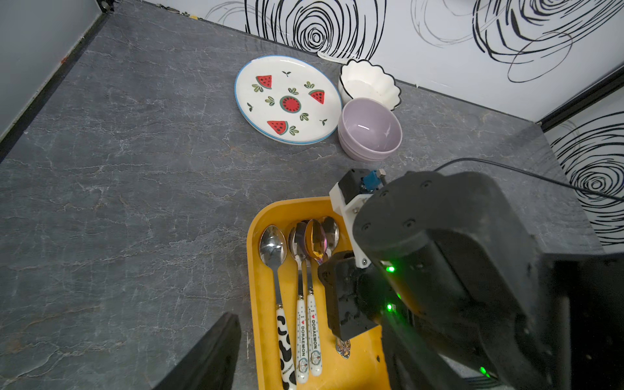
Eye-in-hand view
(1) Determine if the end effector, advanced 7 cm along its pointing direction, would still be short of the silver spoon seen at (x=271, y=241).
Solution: Yep.
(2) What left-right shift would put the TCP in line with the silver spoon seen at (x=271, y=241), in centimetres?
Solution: 5.2 cm to the left.
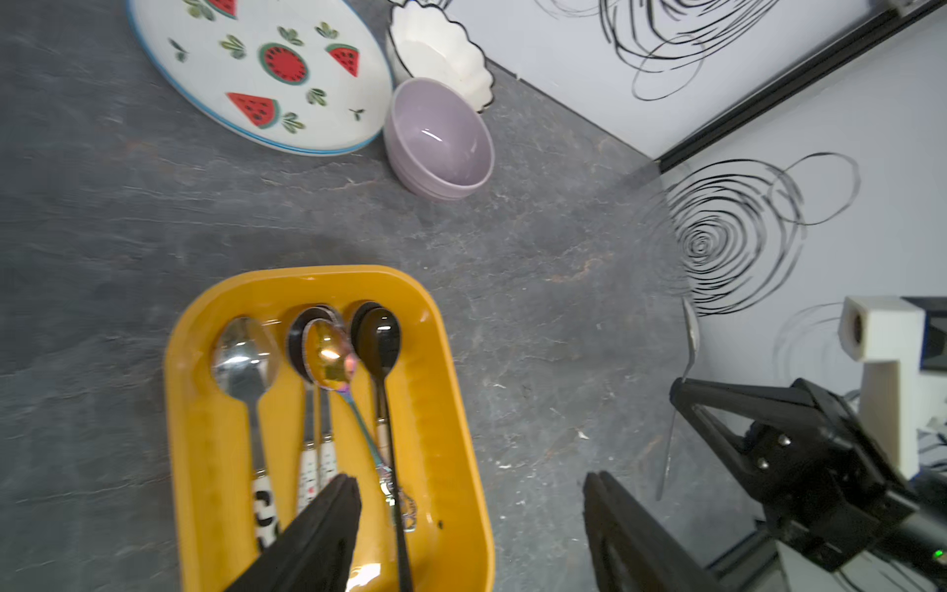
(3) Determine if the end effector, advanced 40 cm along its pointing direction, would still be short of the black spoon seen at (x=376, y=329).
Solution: Nope.
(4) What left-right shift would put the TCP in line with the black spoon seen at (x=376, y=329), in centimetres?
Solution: 7.7 cm to the left.
